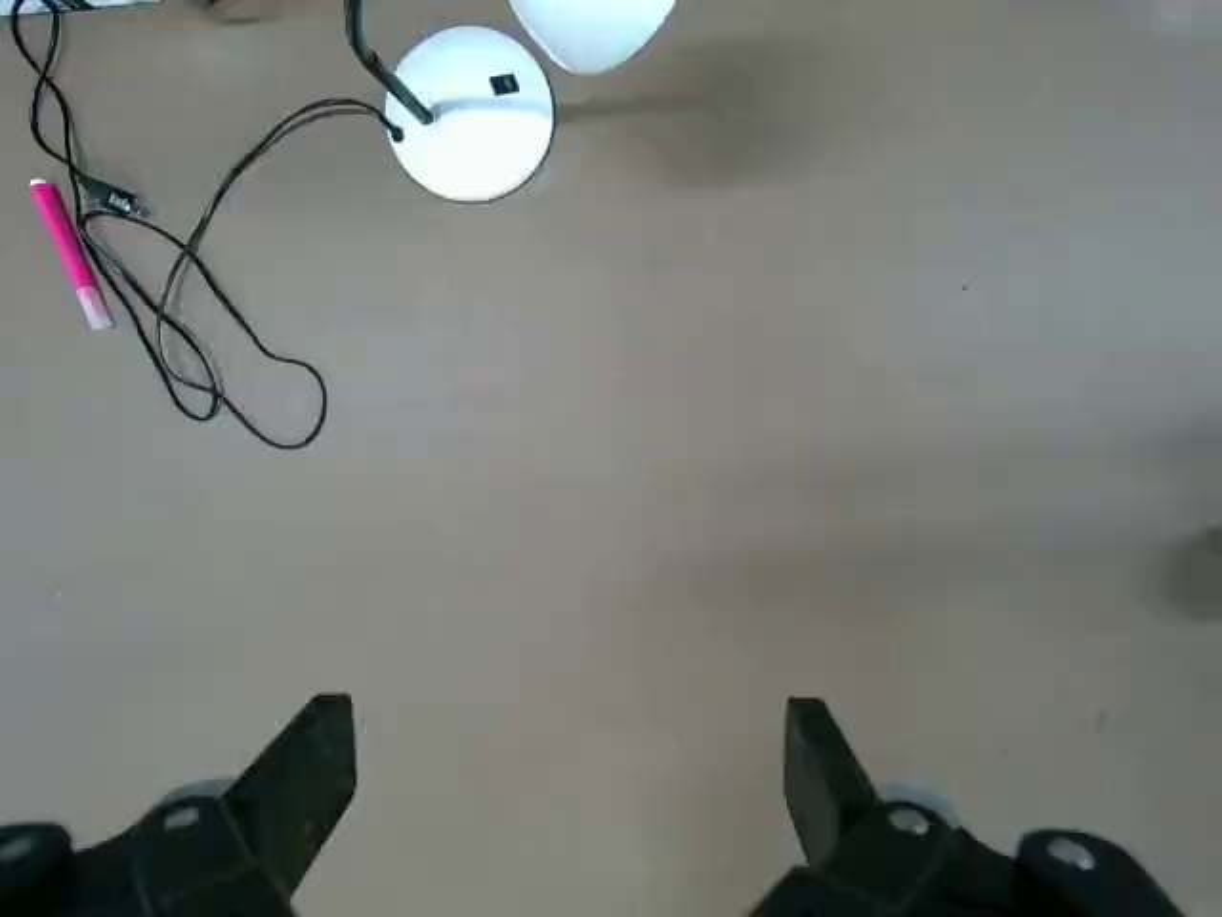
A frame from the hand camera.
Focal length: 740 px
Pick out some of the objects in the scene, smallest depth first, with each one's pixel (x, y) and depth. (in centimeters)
1. white desk lamp: [472, 109]; 59.8 cm
2. pink marker: [44, 195]; 61.9 cm

